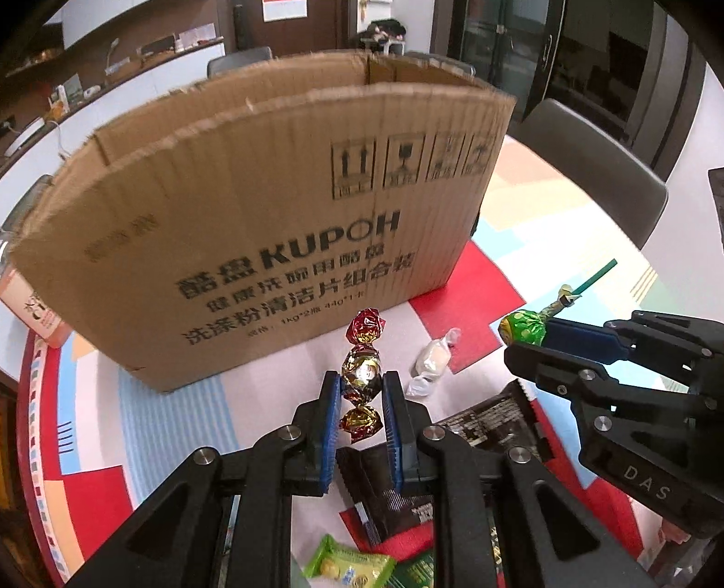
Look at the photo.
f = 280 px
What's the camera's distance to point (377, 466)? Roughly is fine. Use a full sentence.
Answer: Seen from the camera, point (377, 466) lies at a depth of 131 mm.
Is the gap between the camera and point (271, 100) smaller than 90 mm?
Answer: Nope.
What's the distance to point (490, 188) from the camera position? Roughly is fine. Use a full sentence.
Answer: The camera's distance to point (490, 188) comes out to 316 mm.
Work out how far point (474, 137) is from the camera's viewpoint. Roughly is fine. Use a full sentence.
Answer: Point (474, 137) has a depth from the camera of 104 mm.
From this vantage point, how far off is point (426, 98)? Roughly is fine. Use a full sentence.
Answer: From the lens, point (426, 98) is about 81 mm away.
